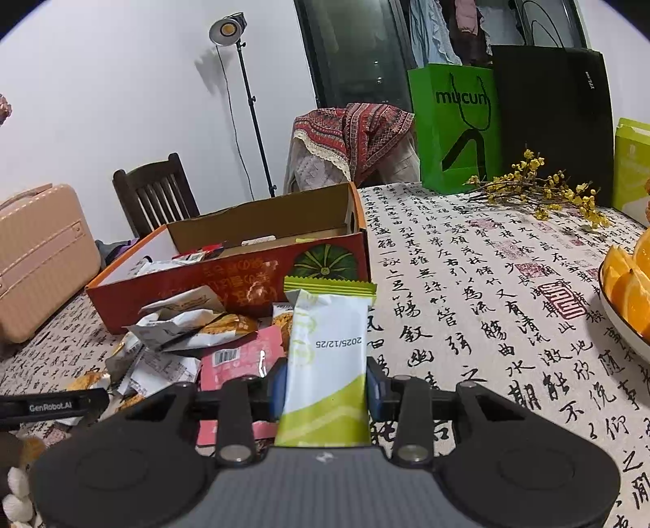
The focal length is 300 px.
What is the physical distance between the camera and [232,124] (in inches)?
68.57

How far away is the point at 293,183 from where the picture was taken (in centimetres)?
121.7

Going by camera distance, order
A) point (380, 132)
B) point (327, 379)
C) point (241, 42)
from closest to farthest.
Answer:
1. point (327, 379)
2. point (380, 132)
3. point (241, 42)

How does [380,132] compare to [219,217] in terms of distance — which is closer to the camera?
[219,217]

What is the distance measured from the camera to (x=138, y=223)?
859mm

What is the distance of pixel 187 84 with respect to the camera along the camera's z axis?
119.6cm

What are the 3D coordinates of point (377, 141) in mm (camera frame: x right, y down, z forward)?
(198, -583, 1048)

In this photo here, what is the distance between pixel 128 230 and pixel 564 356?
111.0 centimetres

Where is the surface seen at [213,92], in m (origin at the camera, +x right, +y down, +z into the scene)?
(-0.705, -1.258, 1.493)

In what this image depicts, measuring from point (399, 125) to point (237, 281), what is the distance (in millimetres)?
1073

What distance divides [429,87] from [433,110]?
4.7cm

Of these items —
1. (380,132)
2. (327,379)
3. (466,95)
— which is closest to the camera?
(327,379)

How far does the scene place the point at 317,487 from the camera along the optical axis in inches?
1.85

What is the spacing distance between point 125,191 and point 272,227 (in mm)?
694

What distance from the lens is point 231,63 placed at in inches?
53.06

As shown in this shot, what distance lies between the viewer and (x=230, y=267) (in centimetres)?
25.4

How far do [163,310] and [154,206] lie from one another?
91.8 centimetres

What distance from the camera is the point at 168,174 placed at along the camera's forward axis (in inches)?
41.20

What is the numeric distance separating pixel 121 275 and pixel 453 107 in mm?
626

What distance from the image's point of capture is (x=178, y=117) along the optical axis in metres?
1.15

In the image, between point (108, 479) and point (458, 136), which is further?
point (458, 136)

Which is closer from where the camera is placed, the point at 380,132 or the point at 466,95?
the point at 466,95

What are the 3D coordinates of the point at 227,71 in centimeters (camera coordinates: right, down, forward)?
(-58.5, -131.8, 137.3)
